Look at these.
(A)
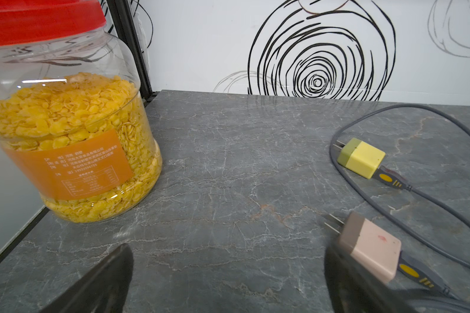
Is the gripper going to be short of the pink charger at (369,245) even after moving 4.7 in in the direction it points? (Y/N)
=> N
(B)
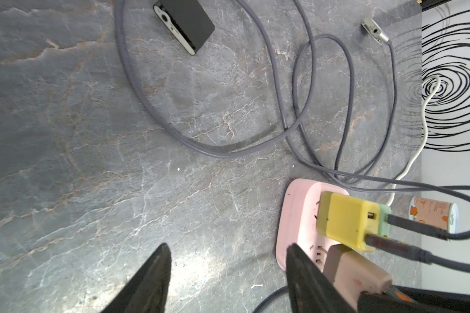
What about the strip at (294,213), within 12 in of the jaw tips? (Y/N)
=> Y
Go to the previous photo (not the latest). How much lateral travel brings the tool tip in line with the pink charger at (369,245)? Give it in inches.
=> 5.0 in right
